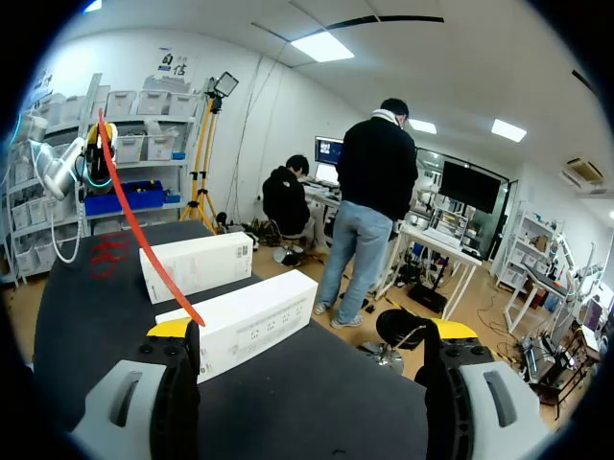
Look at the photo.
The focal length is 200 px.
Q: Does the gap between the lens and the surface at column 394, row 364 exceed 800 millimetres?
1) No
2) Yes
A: 2
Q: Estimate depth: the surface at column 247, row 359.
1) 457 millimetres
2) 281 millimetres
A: 2
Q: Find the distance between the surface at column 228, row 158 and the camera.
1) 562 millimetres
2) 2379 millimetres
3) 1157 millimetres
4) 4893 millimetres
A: 2
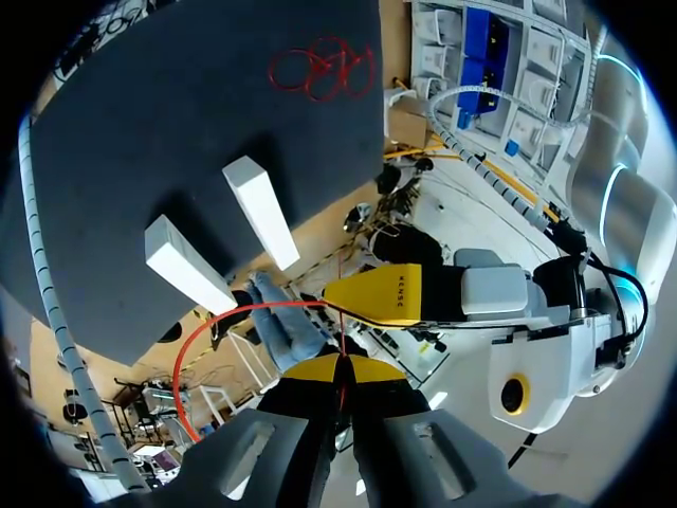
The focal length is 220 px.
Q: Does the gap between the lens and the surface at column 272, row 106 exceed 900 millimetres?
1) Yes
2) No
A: 2
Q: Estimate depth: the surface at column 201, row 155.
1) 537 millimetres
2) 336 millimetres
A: 2
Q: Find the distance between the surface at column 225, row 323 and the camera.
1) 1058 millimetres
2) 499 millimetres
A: 1
